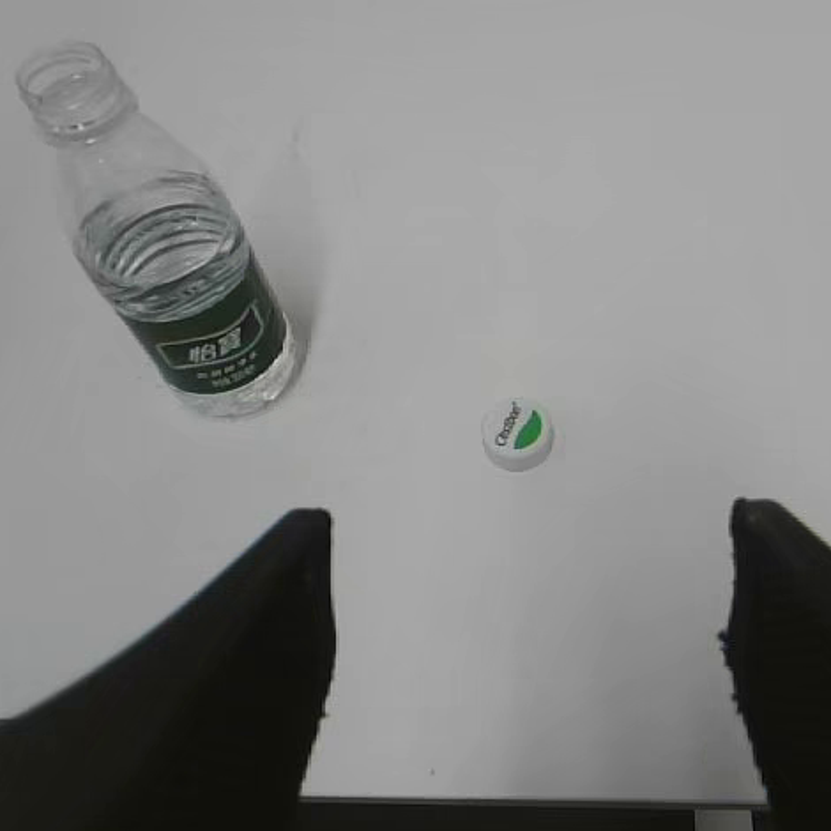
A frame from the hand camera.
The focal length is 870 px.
Prompt: How long is the bottle physically, in cm? Just the number.
Response: 16.9

Prompt: To pick up the bottle, how wide is it across, in cm? Just the number.
Response: 5.6

Prompt: Which is farther from the spot the photo was taken from, the bottle or the cap?
Response: cap

